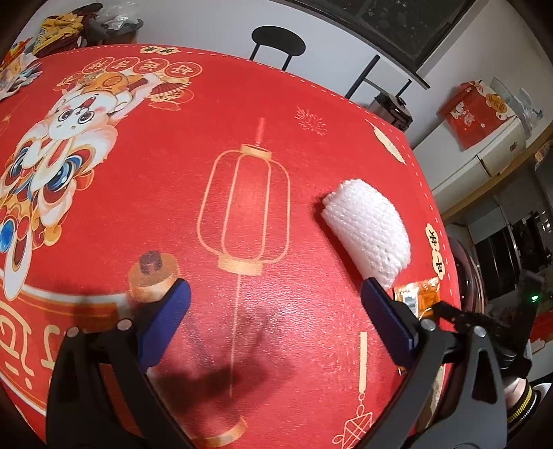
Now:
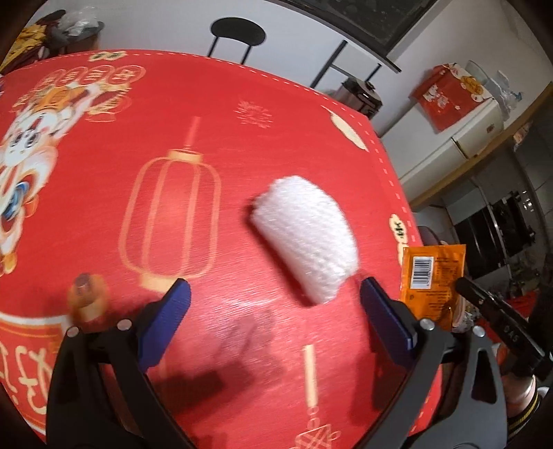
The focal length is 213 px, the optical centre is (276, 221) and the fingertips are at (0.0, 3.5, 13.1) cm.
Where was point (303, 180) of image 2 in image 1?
[365, 183]
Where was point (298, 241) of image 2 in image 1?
[364, 234]
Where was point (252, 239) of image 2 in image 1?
[321, 232]
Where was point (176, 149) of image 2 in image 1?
[248, 144]
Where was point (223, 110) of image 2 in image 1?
[283, 114]
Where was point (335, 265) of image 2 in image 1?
[394, 256]
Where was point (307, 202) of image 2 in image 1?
[371, 201]
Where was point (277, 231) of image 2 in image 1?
[345, 225]
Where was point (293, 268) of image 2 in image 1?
[357, 259]
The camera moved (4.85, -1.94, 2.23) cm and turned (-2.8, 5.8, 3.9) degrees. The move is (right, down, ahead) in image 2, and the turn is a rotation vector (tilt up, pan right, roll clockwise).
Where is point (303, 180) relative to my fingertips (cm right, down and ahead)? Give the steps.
Match in image 1: (365, 183)
Lens distortion: too large to triangulate
Depth by eye ≈ 21.3 cm
Right of the camera = (x - centre x) · depth / focal length = (303 - 276) · 21.3 / 213 = 2.7 cm
Down from the camera = (y - centre y) · depth / focal length = (180 - 221) · 21.3 / 213 = -4.1 cm
From the fingertips = (right, down, depth) - fingertips = (2.7, -4.1, 21.3) - (0.0, 3.5, 13.1) = (2.7, -7.6, 8.2) cm
Between the fingers? no
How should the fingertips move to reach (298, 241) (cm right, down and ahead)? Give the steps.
Match in image 1: (364, 234)
Lens distortion: too large to triangulate
Depth by eye ≈ 18.4 cm
Right of the camera = (x - centre x) · depth / focal length = (298 - 276) · 18.4 / 213 = 1.9 cm
Down from the camera = (y - centre y) · depth / focal length = (241 - 221) · 18.4 / 213 = 1.7 cm
From the fingertips = (right, down, depth) - fingertips = (1.9, 1.7, 18.4) - (0.0, 3.5, 13.1) = (1.9, -1.8, 5.3) cm
Between the fingers? no
